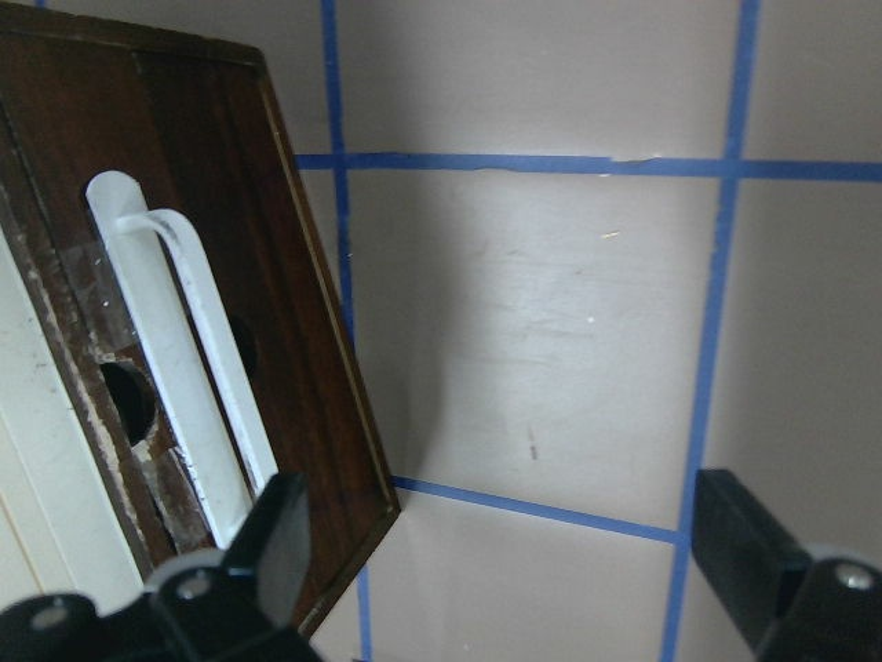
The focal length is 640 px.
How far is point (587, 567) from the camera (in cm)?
45.2
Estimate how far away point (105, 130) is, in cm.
29.6
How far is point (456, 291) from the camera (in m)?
0.421
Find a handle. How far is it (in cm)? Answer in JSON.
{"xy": [130, 228], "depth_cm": 28.6}
